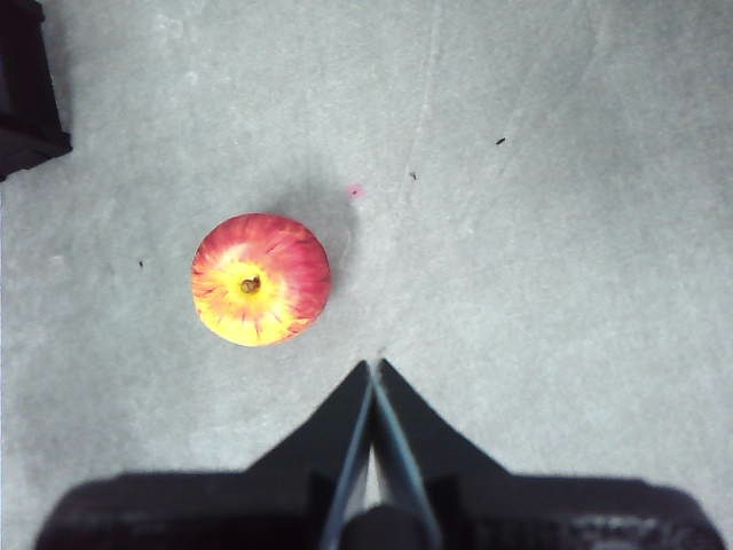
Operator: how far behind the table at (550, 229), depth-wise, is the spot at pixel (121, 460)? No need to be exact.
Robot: 7 centimeters.
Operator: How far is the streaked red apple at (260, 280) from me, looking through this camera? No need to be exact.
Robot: 27 centimeters.
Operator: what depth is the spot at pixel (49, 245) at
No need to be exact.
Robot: 39 centimeters.
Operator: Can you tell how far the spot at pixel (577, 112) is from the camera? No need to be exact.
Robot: 29 centimeters.
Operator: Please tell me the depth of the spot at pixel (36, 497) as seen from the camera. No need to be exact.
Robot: 38 centimeters.
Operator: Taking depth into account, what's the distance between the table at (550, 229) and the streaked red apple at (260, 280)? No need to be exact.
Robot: 16 centimeters.
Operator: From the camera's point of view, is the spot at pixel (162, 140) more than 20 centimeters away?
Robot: Yes.
